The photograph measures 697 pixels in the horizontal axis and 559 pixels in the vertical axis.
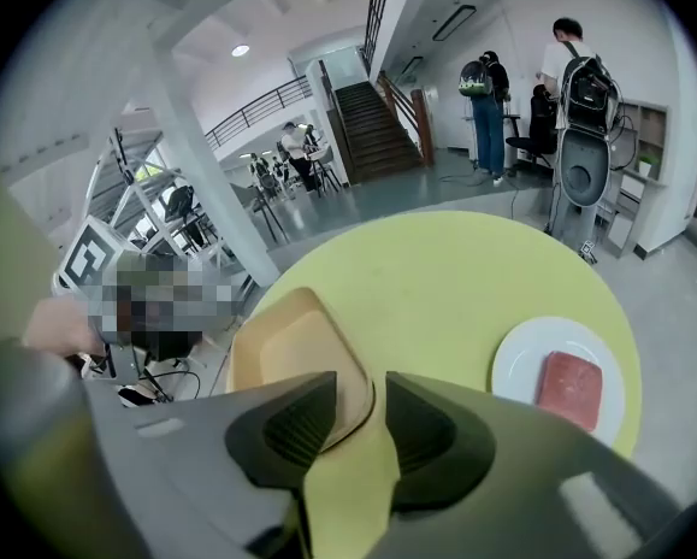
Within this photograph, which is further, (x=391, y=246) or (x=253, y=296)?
(x=253, y=296)

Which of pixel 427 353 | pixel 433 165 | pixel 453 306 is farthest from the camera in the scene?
pixel 433 165

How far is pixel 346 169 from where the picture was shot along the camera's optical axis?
280.0cm

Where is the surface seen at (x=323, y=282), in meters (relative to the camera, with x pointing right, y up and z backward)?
(-0.047, -0.006, -0.334)

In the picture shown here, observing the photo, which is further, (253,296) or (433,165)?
(433,165)

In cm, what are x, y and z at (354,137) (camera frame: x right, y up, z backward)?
(8.8, 303.6, -333.3)

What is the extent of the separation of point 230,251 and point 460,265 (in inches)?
106.22

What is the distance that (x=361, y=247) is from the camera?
37.7 cm

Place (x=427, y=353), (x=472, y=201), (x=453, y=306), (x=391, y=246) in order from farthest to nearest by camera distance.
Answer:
(x=472, y=201), (x=391, y=246), (x=453, y=306), (x=427, y=353)

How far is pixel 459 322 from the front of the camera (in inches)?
7.56

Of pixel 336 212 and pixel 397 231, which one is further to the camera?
pixel 336 212

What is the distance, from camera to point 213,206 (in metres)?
1.333

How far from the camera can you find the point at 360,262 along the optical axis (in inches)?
13.46

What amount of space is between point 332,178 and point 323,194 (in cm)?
33.9

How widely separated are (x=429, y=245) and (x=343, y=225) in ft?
4.783

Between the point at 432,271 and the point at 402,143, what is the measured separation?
3.892 meters

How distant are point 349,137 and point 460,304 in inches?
174.02

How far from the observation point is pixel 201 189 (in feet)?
4.039

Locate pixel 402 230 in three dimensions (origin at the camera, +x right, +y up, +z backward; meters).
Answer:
(0.119, 0.109, -0.384)

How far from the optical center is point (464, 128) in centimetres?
275.8

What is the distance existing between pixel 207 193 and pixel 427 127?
3192 millimetres

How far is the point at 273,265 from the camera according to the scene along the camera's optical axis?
192.3cm

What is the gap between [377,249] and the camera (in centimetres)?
35.4
